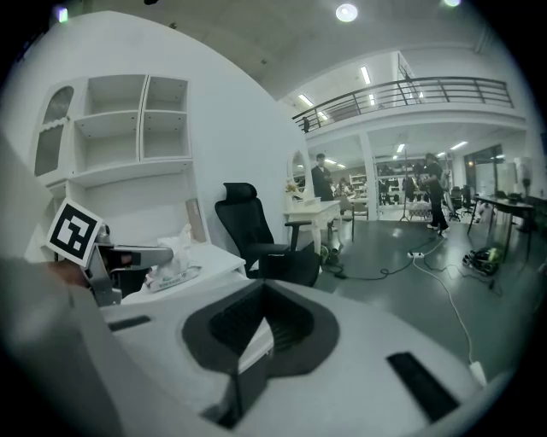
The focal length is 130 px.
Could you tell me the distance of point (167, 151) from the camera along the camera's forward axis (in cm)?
67.5

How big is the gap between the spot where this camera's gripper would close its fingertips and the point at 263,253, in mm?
520

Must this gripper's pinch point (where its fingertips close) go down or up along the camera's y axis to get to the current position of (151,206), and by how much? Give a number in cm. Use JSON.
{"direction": "up", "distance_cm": 12.2}

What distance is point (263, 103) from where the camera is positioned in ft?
4.21

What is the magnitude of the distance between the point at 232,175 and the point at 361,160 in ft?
12.06

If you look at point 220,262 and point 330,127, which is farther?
point 330,127

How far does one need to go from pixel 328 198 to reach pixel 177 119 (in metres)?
2.47

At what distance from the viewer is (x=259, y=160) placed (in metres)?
1.26

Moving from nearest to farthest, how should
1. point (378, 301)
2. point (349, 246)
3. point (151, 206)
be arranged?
point (151, 206) → point (378, 301) → point (349, 246)

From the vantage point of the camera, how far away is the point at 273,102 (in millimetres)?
1403

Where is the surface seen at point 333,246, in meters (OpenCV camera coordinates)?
(1.013, 0.455, 1.927)

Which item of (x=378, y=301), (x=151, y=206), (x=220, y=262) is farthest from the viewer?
(x=378, y=301)

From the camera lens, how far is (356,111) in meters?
2.48

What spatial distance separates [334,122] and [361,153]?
112.7cm

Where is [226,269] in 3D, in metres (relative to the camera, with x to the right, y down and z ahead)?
(-0.156, 0.181, 0.423)

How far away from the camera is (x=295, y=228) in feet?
3.69

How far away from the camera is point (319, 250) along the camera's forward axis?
1339 mm

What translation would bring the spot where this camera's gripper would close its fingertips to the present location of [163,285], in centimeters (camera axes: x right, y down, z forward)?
(-31.4, 15.0, 18.9)

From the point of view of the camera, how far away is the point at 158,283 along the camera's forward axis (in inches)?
11.32

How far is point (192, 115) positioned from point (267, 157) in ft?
2.73

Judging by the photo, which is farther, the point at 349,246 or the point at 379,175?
the point at 379,175

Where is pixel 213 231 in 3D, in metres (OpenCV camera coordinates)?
(-0.439, 0.106, 0.939)

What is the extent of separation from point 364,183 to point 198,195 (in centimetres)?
391.9

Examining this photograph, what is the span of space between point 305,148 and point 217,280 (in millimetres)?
2215

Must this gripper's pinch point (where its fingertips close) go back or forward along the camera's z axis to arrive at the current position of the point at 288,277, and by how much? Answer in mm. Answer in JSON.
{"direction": "forward", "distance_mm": 700}

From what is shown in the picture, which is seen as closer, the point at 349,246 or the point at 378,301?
the point at 378,301

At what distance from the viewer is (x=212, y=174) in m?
0.91
